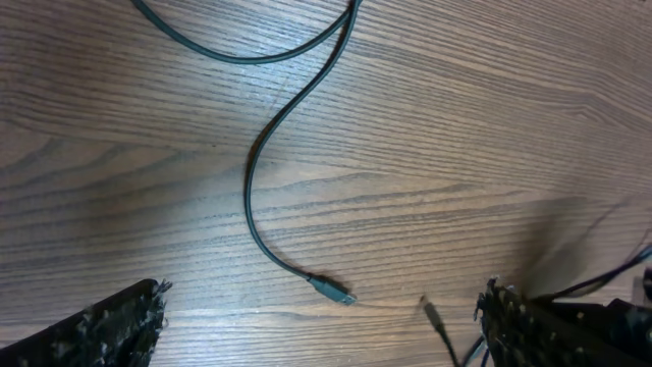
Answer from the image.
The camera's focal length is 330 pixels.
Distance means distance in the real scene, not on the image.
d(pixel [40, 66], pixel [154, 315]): 0.161 m
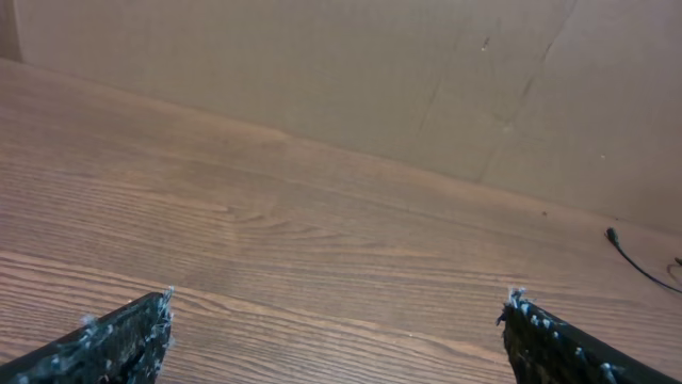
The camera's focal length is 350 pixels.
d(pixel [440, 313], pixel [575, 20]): 0.492 m
